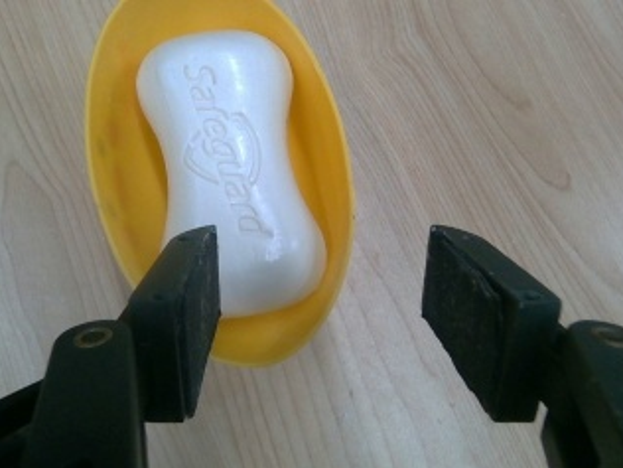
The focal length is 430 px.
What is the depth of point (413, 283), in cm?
18.0
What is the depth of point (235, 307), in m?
0.13
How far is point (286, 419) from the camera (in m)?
0.17
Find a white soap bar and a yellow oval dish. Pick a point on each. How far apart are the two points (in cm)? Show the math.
White soap bar: at (215, 76), depth ~ 13.0 cm
Yellow oval dish: at (263, 338), depth ~ 13.0 cm
Gap in the image plane ~ 8.1 cm
Depth gap = 13.0 - 13.0 = 0.0 cm
Total distance = sqrt(gap in the image plane**2 + depth gap**2) = sqrt(8.1**2 + 0.0**2) = 8.1 cm
